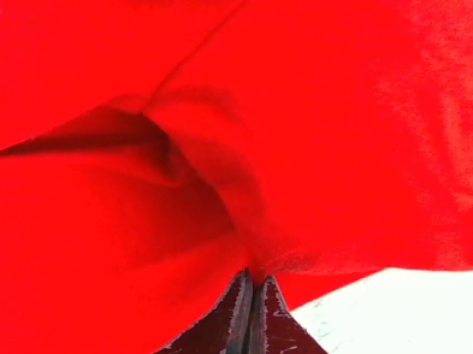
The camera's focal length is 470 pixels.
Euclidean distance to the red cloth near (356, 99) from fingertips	7cm.
